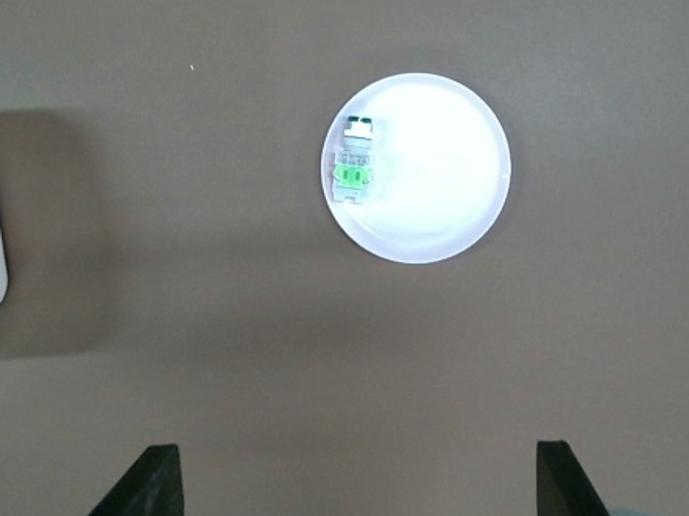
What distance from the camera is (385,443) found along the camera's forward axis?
25.57 inches

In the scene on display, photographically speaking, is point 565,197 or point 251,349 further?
point 251,349

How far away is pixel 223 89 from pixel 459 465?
460 millimetres

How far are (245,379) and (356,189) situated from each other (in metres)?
0.24

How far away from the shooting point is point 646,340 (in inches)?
23.52

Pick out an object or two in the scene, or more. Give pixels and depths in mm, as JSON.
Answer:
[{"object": "pink plate", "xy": [446, 194], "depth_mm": 593}]

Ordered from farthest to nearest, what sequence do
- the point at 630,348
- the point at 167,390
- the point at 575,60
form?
the point at 167,390, the point at 630,348, the point at 575,60

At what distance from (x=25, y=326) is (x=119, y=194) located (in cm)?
18.0

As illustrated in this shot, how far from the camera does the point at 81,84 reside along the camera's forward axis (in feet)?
2.04

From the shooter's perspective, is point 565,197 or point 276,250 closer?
point 565,197

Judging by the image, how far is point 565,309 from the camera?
1.975 feet

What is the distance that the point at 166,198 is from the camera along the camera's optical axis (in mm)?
632

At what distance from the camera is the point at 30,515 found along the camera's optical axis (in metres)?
0.71

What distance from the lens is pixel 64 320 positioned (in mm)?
668

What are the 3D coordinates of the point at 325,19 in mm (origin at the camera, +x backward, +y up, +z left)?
(-582, 232, 18)

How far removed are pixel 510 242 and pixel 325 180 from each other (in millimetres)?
196

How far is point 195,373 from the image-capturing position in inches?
26.01

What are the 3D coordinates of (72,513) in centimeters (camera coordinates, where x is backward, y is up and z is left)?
(-70.7, -28.3, 30.0)
